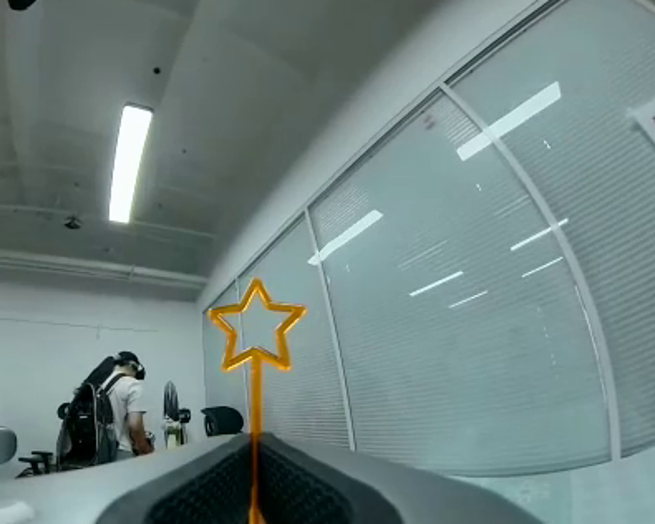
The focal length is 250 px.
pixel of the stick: 257,325
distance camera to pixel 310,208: 6.0 feet
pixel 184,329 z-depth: 9.6 feet
